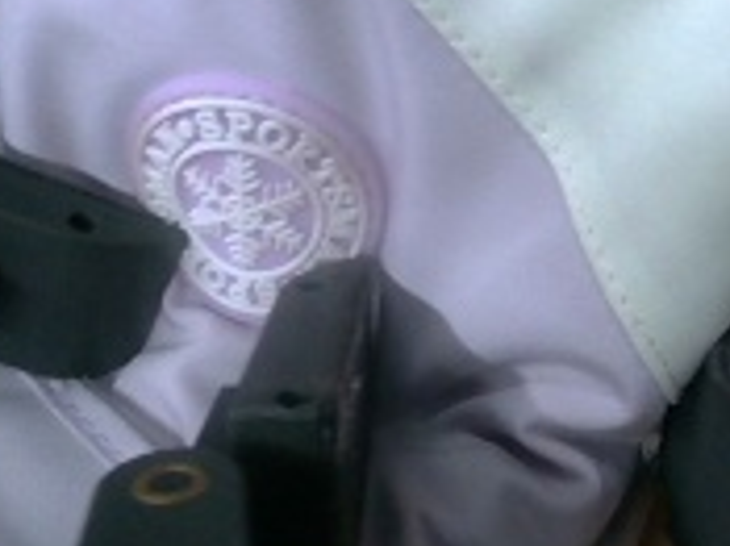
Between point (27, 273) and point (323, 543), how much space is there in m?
0.039

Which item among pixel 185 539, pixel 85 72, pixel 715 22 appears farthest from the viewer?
pixel 85 72

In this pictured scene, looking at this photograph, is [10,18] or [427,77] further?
[10,18]

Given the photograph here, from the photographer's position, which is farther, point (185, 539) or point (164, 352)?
point (164, 352)

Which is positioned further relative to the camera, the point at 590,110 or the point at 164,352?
the point at 164,352

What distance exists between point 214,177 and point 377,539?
45 mm

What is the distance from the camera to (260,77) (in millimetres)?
102

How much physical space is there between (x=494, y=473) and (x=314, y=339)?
0.022 m

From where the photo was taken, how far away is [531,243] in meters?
0.082

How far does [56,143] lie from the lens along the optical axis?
4.57 inches

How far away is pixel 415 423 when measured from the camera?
0.299ft

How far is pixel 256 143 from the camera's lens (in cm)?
10.5

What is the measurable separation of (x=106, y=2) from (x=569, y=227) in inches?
2.46

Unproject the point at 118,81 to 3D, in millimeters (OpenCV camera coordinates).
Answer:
(-29, -23, 110)

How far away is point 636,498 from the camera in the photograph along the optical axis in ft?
0.297

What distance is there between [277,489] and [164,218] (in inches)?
1.74

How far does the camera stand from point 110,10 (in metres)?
0.109

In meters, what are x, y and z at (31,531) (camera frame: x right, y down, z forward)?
(-0.036, 0.028, 0.100)

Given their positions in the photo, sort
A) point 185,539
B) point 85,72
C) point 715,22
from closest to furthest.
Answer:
point 185,539, point 715,22, point 85,72

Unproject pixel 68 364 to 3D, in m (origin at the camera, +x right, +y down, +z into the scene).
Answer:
(-0.029, 0.009, 0.092)

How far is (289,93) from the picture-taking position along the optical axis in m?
0.102

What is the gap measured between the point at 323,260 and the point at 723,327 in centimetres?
3.9

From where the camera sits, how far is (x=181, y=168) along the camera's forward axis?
109 mm
